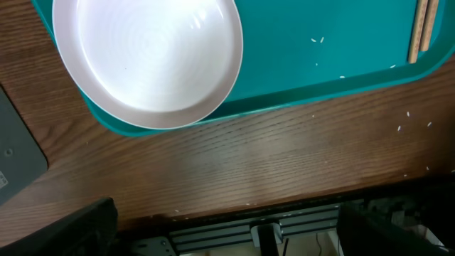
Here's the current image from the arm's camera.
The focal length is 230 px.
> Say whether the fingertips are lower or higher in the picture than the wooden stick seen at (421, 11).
lower
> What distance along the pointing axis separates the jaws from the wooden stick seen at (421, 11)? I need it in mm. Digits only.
191
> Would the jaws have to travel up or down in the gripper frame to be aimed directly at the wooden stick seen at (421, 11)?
up
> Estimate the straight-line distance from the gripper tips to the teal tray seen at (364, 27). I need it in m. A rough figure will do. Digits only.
0.25
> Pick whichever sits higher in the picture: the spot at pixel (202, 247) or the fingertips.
the fingertips
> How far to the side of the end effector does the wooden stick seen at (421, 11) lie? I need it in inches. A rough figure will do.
right by 8
